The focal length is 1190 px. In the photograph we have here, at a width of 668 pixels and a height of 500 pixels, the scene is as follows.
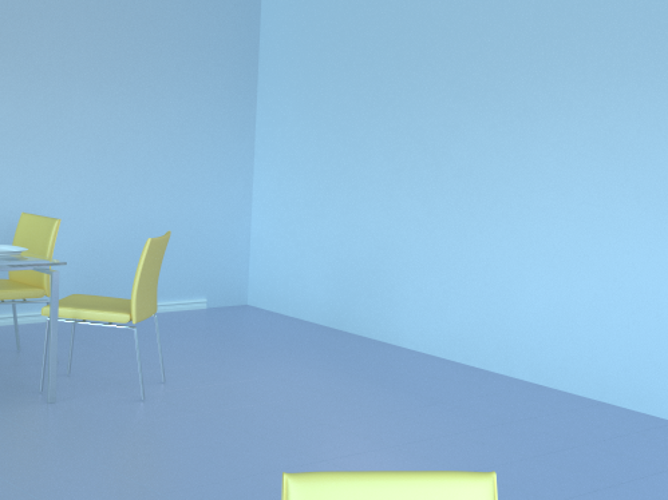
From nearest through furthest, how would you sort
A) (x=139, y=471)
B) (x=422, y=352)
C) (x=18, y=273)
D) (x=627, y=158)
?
1. (x=139, y=471)
2. (x=627, y=158)
3. (x=18, y=273)
4. (x=422, y=352)

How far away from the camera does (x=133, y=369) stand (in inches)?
223

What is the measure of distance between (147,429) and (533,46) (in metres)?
2.67

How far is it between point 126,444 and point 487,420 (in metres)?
1.56

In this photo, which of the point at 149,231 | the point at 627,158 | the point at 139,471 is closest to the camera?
the point at 139,471

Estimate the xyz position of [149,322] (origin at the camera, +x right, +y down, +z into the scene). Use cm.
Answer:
(-107, 42, 690)

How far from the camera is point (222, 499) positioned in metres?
3.84

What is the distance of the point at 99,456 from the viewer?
423cm

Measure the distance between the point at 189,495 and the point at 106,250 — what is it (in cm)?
333

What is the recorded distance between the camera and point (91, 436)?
14.7 ft

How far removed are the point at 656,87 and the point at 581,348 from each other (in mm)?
1258

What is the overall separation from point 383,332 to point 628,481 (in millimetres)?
2573

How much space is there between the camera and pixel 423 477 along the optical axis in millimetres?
1879

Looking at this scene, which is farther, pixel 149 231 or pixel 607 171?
pixel 149 231

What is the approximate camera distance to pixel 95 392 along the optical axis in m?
5.17

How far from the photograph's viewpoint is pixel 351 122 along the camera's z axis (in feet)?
22.5

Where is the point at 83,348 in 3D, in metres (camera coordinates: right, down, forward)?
(-1.28, 0.50, 6.09)

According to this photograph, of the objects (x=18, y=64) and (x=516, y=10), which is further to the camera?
(x=18, y=64)

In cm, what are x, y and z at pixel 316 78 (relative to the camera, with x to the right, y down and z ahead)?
(-10, -103, 710)

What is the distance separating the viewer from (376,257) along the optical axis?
6723 millimetres

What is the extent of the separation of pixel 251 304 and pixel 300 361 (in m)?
1.72

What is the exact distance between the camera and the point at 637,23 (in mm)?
5358

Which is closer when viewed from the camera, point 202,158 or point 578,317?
point 578,317
